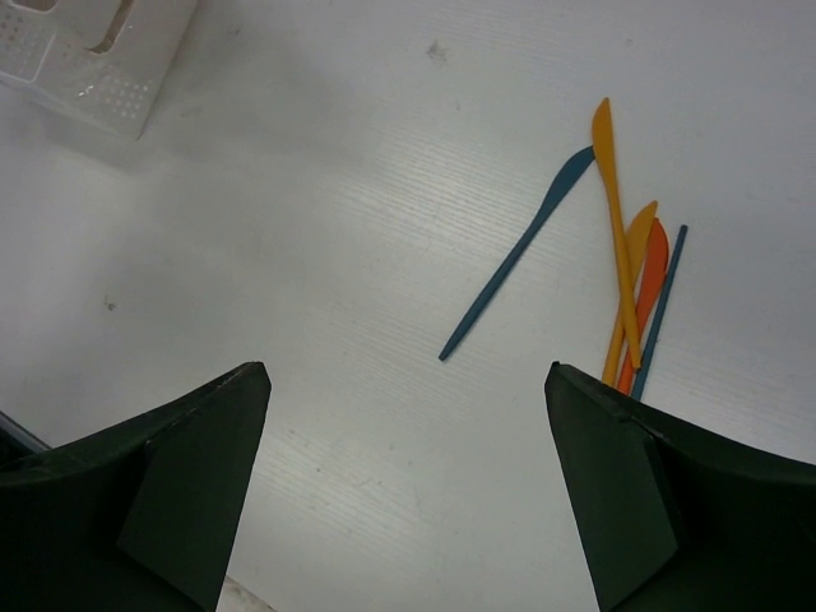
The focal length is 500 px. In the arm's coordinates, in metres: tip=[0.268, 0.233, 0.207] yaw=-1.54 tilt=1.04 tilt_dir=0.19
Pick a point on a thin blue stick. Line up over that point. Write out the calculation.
Thin blue stick: pixel (661, 306)
Where the gripper would land: (489, 381)
Gap right in the image ≈ 0.111 m
Gap up in the image ≈ 0.046 m
Image right, in the arm's axes = (cos(yaw), sin(yaw)) = (cos(-1.54), sin(-1.54)) = (0.031, -1.000)
Image up, in the arm's axes = (-sin(yaw), cos(yaw)) = (1.000, 0.031)
Move = gap right · image right + gap up · image up = 0.111 · (0.031, -1.000) + 0.046 · (1.000, 0.031) = (0.049, -0.110) m
New position = tip + move = (0.268, 0.233) + (0.049, -0.110) = (0.317, 0.123) m
Distance to move = √(0.049² + (-0.110)²) = 0.120 m
Lined up before moving (within 0.02 m)? 0.120 ≥ 0.02, so no
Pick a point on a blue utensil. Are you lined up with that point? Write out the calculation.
Blue utensil: pixel (517, 255)
Where the gripper would land: (489, 381)
Gap right in the image ≈ 0.023 m
Gap up in the image ≈ 0.086 m
Image right, in the arm's axes = (cos(yaw), sin(yaw)) = (cos(-1.54), sin(-1.54)) = (0.031, -1.000)
Image up, in the arm's axes = (-sin(yaw), cos(yaw)) = (1.000, 0.031)
Move = gap right · image right + gap up · image up = 0.023 · (0.031, -1.000) + 0.086 · (1.000, 0.031) = (0.087, -0.020) m
New position = tip + move = (0.268, 0.233) + (0.087, -0.020) = (0.355, 0.213) m
Distance to move = √(0.087² + (-0.020)²) = 0.089 m
Lined up (within 0.02 m)? 0.089 ≥ 0.02, so no
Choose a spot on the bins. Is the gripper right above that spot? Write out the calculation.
Bins: pixel (109, 58)
Where the gripper would land: (489, 381)
Gap right in the image ≈ -0.269 m
Gap up in the image ≈ 0.245 m
Image right, in the arm's axes = (cos(yaw), sin(yaw)) = (cos(-1.54), sin(-1.54)) = (0.031, -1.000)
Image up, in the arm's axes = (-sin(yaw), cos(yaw)) = (1.000, 0.031)
Move = gap right · image right + gap up · image up = -0.269 · (0.031, -1.000) + 0.245 · (1.000, 0.031) = (0.237, 0.277) m
New position = tip + move = (0.268, 0.233) + (0.237, 0.277) = (0.505, 0.510) m
Distance to move = √(0.237² + 0.277²) = 0.365 m
Lined up (within 0.02 m)? 0.365 ≥ 0.02, so no
